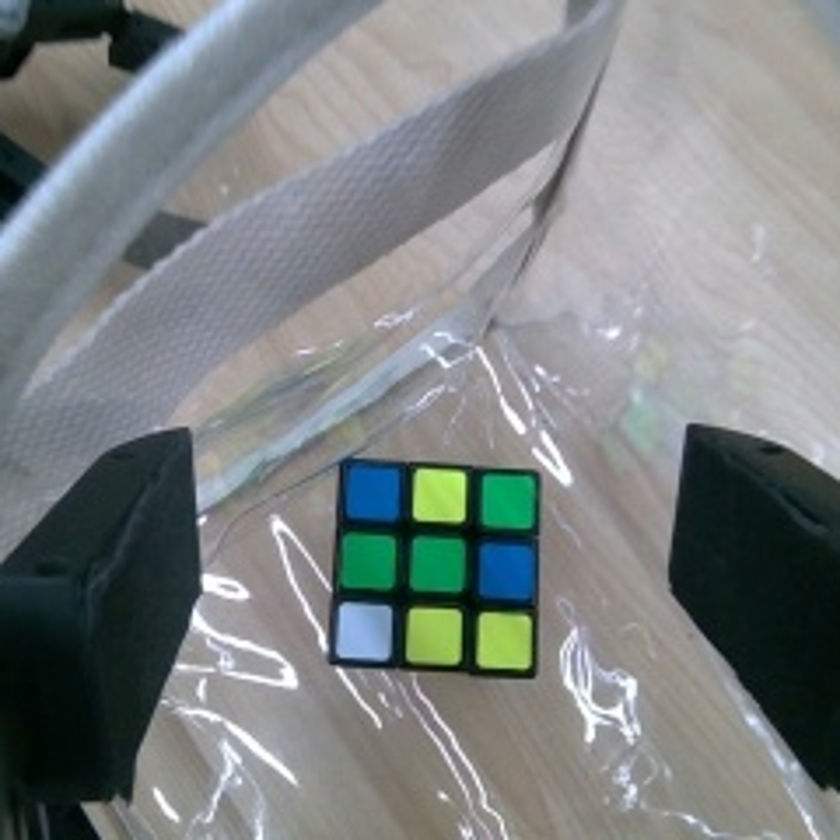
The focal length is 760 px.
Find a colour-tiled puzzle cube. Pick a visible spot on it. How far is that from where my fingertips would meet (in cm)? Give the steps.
Where the fingertips would meet: pixel (429, 463), depth ~ 11.2 cm
Colour-tiled puzzle cube: pixel (435, 519), depth ~ 20.8 cm
Ahead = object depth - fingertip depth = 20.8 - 11.2 = 9.6 cm
Right of the fingertips ~ 0.9 cm
Down from the fingertips ~ 2.1 cm
Distance = sqrt(ahead**2 + right**2 + down**2) = sqrt(9.6**2 + 0.9**2 + 2.1**2) = 9.9 cm
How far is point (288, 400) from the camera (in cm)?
27.5
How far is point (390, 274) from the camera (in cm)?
28.5
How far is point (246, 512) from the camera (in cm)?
26.8
